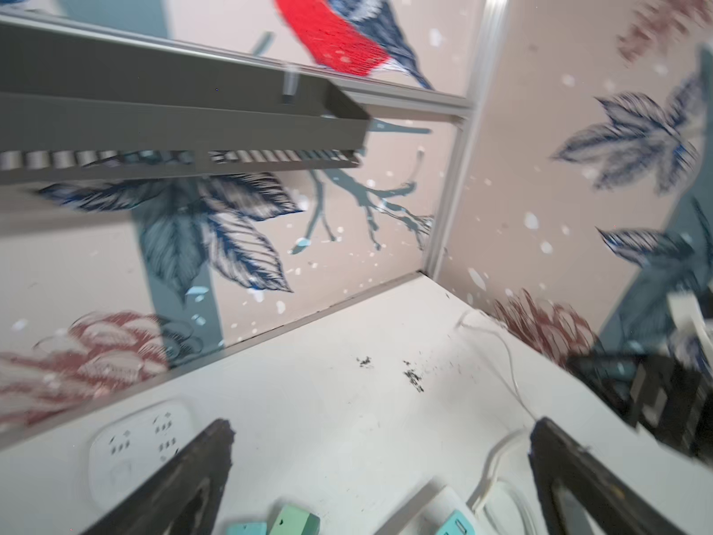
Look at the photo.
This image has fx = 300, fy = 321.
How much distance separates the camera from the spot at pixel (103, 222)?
The scene depth at the spot at pixel (103, 222) is 40.2 centimeters.

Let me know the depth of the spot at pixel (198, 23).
The spot at pixel (198, 23) is at a depth of 36.9 centimeters.

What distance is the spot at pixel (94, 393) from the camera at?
The camera sees the spot at pixel (94, 393) at a depth of 47.8 centimeters.

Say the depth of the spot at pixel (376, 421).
Relative to the camera, the spot at pixel (376, 421) sits at a depth of 46.3 centimeters.

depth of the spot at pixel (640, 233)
The scene depth at the spot at pixel (640, 233) is 47.7 centimeters.

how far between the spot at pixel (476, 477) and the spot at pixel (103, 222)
The 3D distance between the spot at pixel (476, 477) and the spot at pixel (103, 222) comes to 58.0 centimeters.

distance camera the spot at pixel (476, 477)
From the viewpoint of this photo, the spot at pixel (476, 477) is 40.7 centimeters away.

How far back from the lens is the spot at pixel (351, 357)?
Measured from the camera, the spot at pixel (351, 357) is 56.5 centimeters away.

